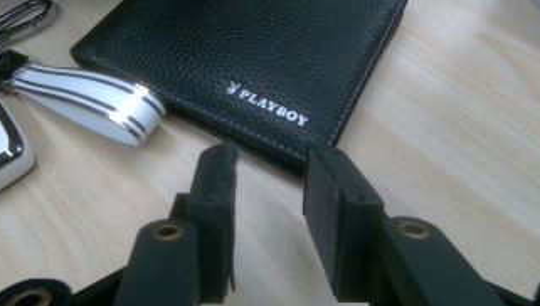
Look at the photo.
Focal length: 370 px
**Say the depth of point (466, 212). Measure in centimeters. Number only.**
13.1

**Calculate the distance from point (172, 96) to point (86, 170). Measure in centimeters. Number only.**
4.3

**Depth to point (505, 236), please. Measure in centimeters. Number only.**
12.8

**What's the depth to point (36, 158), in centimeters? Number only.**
13.5

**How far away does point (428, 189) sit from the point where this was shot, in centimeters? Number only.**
13.4

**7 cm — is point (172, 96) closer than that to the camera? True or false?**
false

